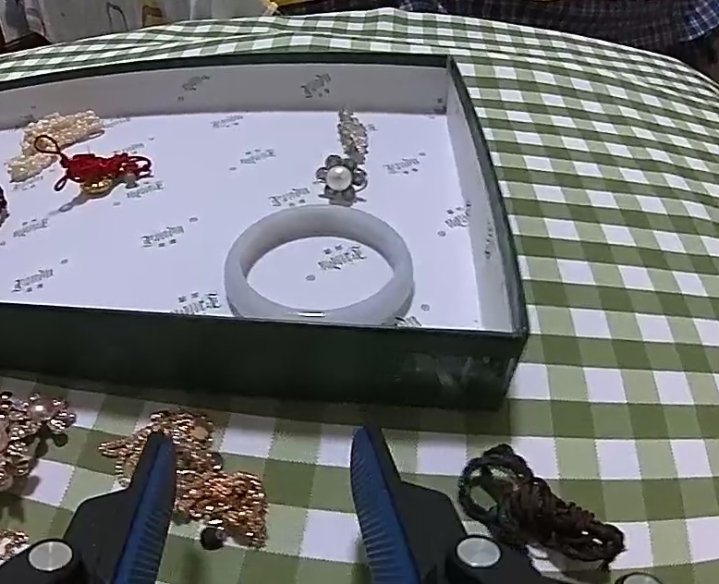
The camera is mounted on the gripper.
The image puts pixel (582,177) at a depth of 27.6 cm.
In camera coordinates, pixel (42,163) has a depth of 27.7 cm.
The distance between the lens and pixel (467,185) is 24.7 cm.
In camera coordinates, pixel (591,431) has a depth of 16.6 cm.
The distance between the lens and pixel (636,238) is 24.0 cm.
